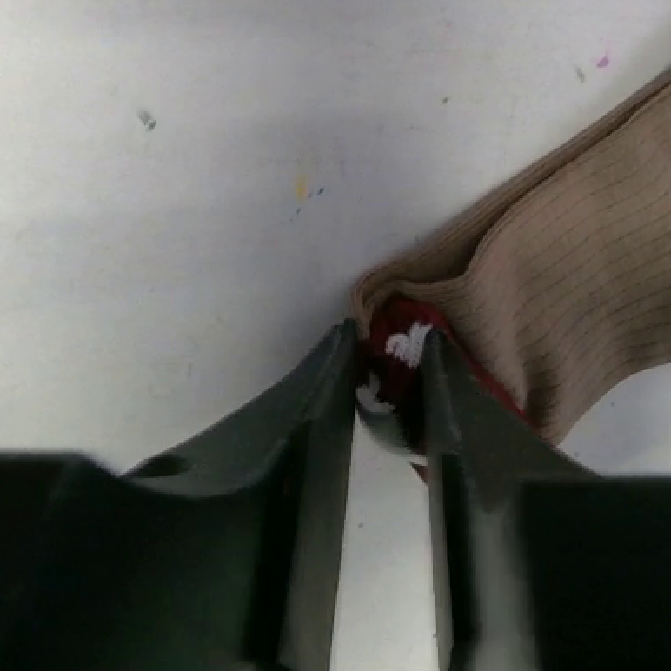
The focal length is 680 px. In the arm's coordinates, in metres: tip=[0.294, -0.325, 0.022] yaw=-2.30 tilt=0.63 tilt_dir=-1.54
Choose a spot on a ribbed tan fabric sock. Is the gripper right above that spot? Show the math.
Ribbed tan fabric sock: pixel (631, 256)
Going straight down, the gripper lands at: (391, 342)
Error right in the picture ~ 0.076 m
Error up in the picture ~ 0.001 m
Picture right, in the arm's axes = (cos(yaw), sin(yaw)) = (cos(-2.30), sin(-2.30)) = (-0.666, -0.746)
Picture up, in the arm's axes = (-sin(yaw), cos(yaw)) = (0.746, -0.666)
Move = error right * picture right + error up * picture up = 0.076 * (-0.666, -0.746) + 0.001 * (0.746, -0.666) = (-0.050, -0.057) m
Goal = tip + move = (0.294, -0.325) + (-0.050, -0.057) = (0.244, -0.382) m
Length of the move = sqrt((-0.050)**2 + (-0.057)**2) = 0.076 m
Lined up (within 0.02 m)? 0.076 >= 0.02, so no
